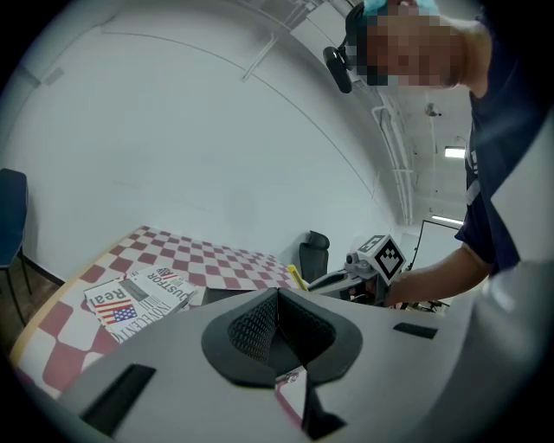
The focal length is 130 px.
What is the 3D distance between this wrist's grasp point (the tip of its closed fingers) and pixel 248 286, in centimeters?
48.3

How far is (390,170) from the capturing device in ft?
8.37

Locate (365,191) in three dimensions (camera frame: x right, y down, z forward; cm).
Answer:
(150.1, -49.8, 191.7)

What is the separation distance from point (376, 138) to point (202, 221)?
3.15 metres

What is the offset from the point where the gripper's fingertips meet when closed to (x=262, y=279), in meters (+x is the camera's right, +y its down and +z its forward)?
(-0.076, 0.245, 0.518)

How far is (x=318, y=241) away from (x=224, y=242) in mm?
898

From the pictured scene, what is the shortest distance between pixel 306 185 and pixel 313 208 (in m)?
0.25

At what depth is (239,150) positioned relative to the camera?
853 mm

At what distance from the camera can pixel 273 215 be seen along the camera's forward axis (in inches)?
43.32

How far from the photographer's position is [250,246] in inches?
40.89

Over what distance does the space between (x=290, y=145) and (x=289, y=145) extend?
0.01 m

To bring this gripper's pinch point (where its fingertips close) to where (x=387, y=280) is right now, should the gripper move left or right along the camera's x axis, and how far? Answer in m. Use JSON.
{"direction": "right", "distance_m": 0.177}

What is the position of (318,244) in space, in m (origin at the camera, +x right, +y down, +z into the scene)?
(0.446, 0.242, 1.314)

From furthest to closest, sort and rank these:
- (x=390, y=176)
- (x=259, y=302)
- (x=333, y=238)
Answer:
(x=390, y=176) → (x=333, y=238) → (x=259, y=302)

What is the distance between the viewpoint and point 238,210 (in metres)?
0.94

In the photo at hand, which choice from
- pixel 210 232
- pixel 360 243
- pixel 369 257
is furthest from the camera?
pixel 360 243

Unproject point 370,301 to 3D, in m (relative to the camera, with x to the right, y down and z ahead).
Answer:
(0.174, 0.148, 0.187)

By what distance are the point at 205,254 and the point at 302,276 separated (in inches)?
33.30

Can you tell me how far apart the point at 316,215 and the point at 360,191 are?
3.516 ft

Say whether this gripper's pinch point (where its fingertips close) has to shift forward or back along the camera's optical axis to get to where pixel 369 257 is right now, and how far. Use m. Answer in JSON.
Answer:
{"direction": "forward", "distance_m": 0.077}

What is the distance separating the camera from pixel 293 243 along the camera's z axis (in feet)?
4.16

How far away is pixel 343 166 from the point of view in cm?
148.7

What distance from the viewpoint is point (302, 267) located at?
1.13 m

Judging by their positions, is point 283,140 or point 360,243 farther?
point 360,243

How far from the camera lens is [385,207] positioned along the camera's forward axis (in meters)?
2.65

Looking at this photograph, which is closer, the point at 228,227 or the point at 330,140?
the point at 228,227

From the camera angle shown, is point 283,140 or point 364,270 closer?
point 364,270
